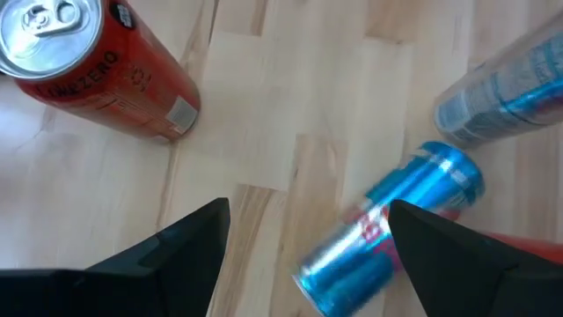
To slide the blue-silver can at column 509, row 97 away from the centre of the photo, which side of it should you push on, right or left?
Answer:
left
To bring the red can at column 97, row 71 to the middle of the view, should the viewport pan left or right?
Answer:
left
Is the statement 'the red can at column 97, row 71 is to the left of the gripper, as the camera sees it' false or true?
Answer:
true
